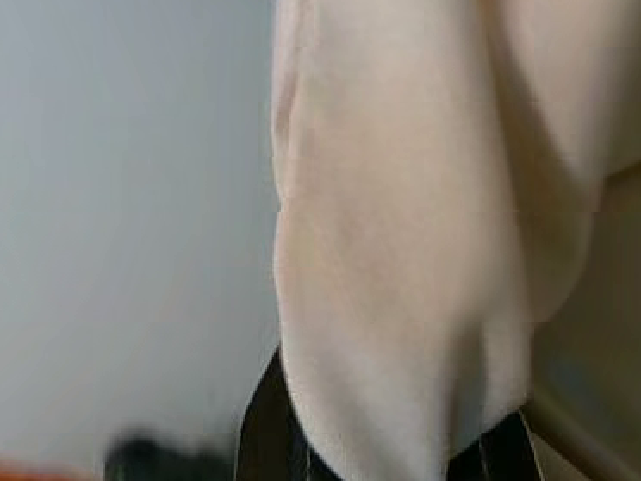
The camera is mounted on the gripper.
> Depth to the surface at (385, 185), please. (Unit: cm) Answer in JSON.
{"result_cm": 6.8}
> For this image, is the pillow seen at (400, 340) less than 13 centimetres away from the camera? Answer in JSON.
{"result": true}
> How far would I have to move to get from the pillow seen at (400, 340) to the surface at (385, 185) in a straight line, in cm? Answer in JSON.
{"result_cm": 1.5}
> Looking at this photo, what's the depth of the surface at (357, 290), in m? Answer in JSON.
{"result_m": 0.068}
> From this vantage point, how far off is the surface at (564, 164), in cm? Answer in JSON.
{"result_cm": 7.3}
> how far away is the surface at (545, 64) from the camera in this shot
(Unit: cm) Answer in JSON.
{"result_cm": 7.1}
